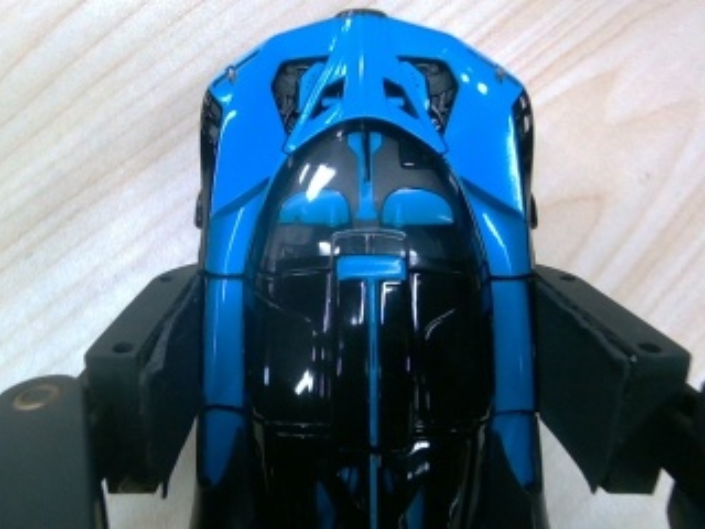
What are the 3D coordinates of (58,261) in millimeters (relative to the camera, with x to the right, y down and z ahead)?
(-71, -1, 110)

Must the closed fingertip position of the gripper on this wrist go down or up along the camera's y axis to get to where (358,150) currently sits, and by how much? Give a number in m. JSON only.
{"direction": "up", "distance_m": 0.027}

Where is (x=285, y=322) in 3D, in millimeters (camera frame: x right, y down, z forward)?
(-11, 9, 77)

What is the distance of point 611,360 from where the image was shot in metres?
0.07

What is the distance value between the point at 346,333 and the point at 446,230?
0.079 feet

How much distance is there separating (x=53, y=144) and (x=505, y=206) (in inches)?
4.26

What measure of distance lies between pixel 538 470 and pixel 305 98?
0.07 m

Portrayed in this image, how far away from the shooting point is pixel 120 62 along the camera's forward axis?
121 millimetres

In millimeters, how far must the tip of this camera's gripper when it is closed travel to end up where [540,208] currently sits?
56

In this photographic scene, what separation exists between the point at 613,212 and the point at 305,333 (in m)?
0.10

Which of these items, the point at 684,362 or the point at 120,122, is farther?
the point at 120,122

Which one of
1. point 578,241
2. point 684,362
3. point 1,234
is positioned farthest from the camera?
point 578,241

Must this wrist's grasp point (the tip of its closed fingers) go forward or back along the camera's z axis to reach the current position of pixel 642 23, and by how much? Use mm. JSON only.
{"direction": "forward", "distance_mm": 31}

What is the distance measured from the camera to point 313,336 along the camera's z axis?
0.248 ft

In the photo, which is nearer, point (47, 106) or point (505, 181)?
point (505, 181)

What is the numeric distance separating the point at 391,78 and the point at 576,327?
0.172 feet

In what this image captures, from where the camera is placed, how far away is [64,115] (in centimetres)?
11.6

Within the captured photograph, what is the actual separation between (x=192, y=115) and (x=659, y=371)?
0.11 meters

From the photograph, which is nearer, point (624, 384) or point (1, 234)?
point (624, 384)

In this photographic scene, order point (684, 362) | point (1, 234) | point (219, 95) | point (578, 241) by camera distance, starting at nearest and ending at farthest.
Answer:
point (684, 362)
point (219, 95)
point (1, 234)
point (578, 241)

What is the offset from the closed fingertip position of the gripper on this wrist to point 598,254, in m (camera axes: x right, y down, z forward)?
(0.064, -0.010, 0.016)

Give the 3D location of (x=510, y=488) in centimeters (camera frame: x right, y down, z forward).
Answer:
(2.5, 3.6, 8.0)

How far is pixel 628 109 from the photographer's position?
0.14m

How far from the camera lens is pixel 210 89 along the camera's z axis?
0.09 metres

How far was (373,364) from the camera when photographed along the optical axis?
74 mm

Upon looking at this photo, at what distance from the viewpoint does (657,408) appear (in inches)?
2.58

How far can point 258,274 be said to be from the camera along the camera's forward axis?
7.9cm
